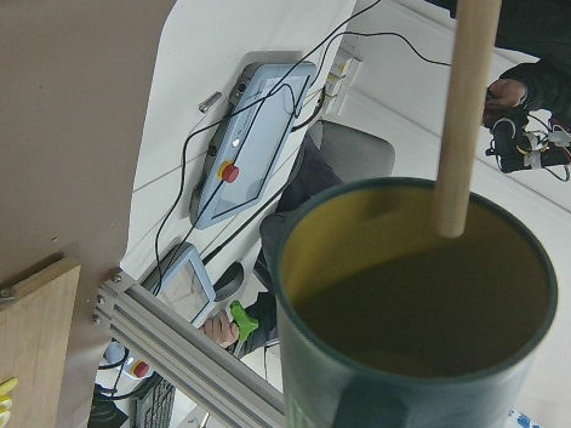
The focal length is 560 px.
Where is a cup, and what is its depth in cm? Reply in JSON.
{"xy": [412, 330], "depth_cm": 19.9}
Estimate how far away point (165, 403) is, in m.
1.39
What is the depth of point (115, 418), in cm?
103.1
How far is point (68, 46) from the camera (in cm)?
36.7
